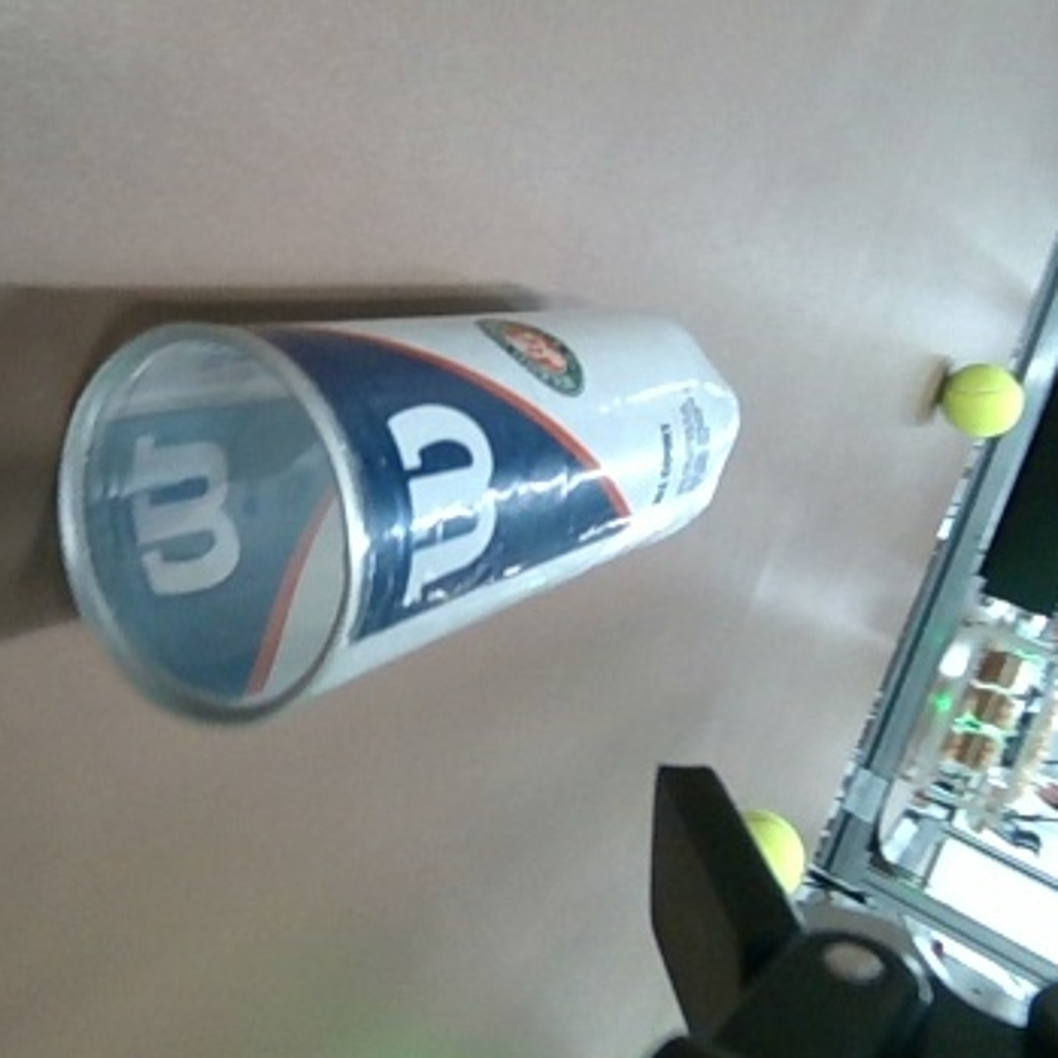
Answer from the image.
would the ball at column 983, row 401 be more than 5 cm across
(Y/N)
Y
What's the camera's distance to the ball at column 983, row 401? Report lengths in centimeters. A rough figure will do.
~108 cm
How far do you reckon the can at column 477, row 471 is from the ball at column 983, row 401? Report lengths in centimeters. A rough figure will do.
~100 cm
